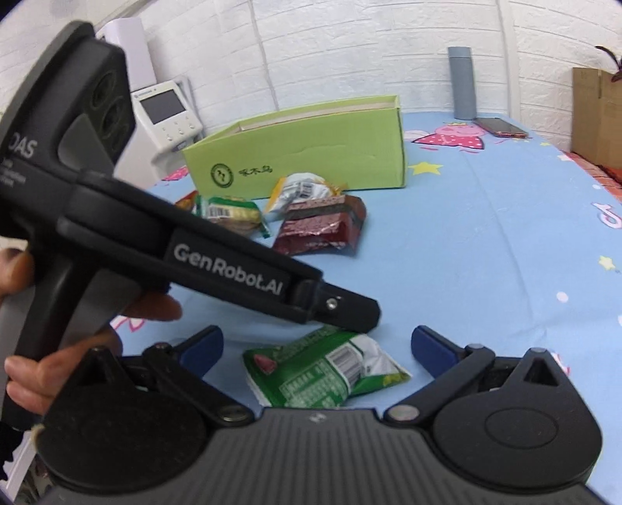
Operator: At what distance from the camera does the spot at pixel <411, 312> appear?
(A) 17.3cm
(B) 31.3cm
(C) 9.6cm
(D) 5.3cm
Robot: A
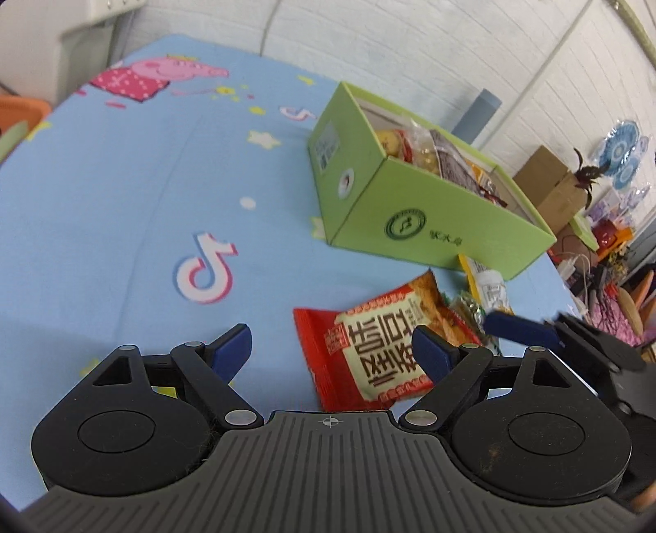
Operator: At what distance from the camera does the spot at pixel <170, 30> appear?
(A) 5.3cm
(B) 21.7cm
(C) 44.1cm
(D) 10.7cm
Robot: C
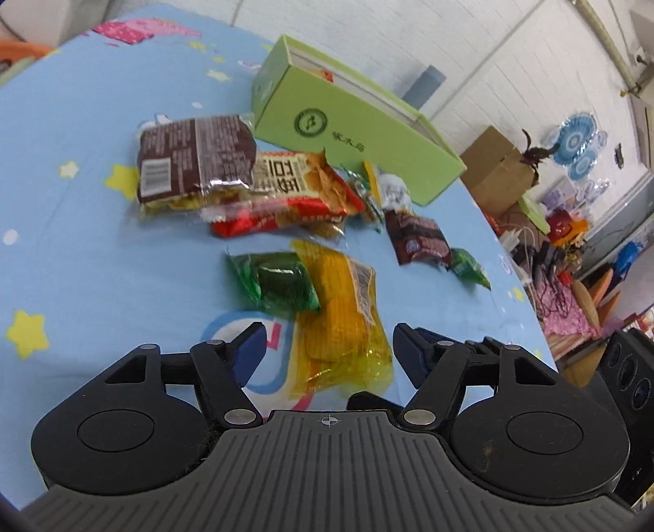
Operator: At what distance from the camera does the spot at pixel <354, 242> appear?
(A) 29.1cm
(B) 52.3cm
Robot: A
